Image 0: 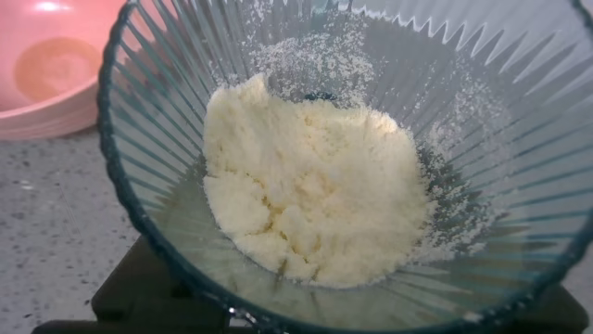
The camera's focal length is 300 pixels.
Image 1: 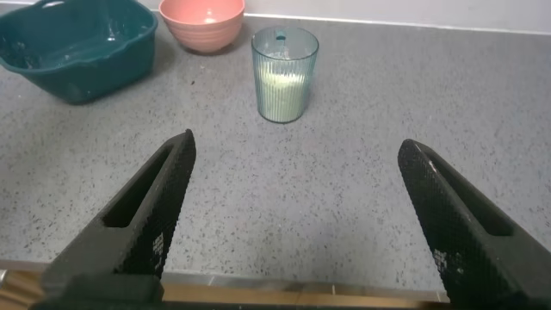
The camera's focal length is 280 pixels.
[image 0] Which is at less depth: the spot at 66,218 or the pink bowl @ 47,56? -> the spot at 66,218
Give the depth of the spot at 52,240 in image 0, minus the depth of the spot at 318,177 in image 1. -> -173 mm
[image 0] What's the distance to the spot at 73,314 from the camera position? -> around 167 mm
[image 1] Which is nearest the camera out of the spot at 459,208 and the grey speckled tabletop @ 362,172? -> the spot at 459,208
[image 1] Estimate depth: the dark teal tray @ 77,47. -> around 491 mm
